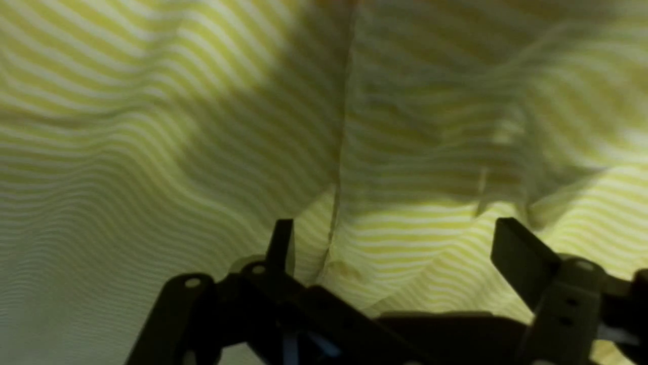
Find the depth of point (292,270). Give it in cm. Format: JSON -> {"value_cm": 14.7}
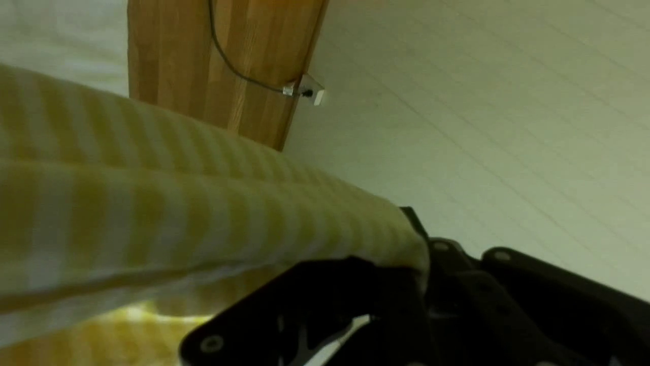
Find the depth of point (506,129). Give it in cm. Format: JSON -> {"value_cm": 114.0}
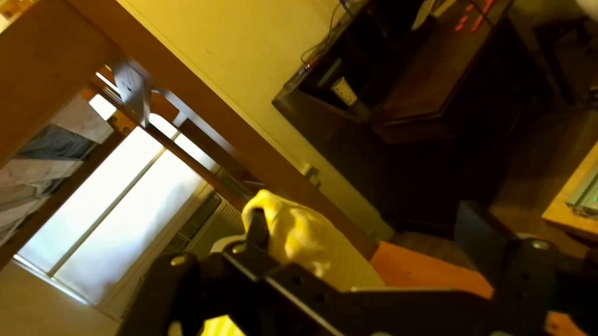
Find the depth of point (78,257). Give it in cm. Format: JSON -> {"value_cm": 127.8}
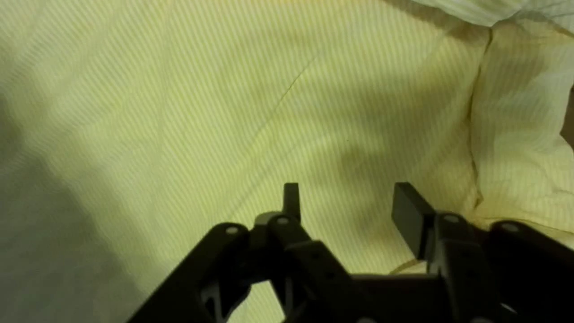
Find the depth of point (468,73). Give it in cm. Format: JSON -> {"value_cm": 43.9}
